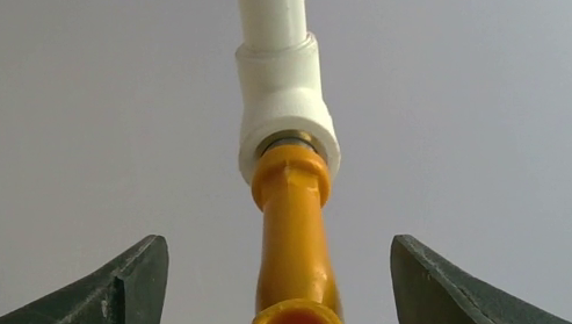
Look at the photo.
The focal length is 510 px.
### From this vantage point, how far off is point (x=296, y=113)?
187 mm

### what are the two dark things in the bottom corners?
They're the fingers of the gripper.

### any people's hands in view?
No, none visible.

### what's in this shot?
A white pipe and fitting joined to a glossy orange tubular part against a plain grey background, with two dark gripper fingers at the bottom edges.

